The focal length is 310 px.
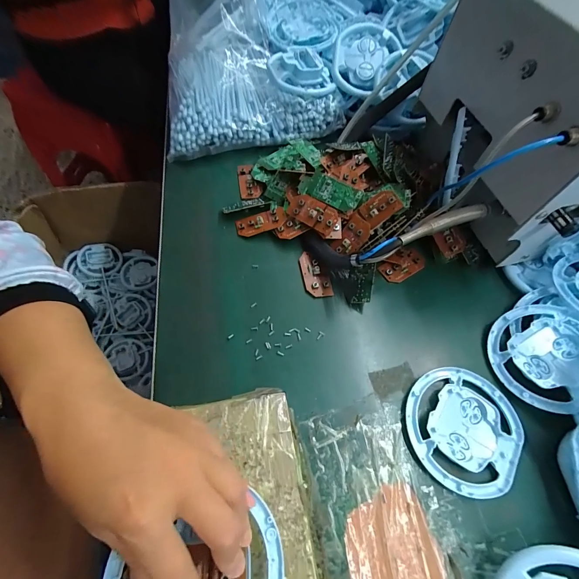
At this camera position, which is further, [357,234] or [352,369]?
[357,234]

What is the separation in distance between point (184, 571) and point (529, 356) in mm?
338

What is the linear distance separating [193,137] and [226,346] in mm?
277

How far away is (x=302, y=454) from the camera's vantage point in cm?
24.7

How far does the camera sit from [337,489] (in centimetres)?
25.2

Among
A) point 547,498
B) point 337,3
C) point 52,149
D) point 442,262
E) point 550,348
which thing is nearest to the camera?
point 547,498

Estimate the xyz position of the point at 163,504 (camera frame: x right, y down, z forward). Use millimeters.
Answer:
(-64, 110, 157)

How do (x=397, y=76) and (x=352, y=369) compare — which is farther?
(x=397, y=76)

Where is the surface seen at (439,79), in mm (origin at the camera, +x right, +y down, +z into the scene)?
(171, -239, 350)

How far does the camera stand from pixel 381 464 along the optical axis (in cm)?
26.2

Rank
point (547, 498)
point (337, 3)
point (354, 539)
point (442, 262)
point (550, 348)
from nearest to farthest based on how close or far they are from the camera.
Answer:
point (354, 539)
point (547, 498)
point (550, 348)
point (442, 262)
point (337, 3)

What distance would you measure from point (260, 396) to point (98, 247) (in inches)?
29.12

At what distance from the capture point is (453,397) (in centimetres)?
28.8

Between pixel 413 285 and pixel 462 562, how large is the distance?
0.806 ft

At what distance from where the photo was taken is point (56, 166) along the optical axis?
970 millimetres

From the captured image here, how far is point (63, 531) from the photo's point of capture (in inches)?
10.23

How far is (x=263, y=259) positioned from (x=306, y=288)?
0.198ft

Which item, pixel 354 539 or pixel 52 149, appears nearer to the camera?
pixel 354 539

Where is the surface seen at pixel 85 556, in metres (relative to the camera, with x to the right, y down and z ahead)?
(-0.174, 0.228, 0.262)

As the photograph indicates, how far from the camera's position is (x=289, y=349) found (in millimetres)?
304

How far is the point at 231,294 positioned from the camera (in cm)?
33.3

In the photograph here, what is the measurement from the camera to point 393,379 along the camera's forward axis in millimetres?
298

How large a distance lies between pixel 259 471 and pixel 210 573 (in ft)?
0.207
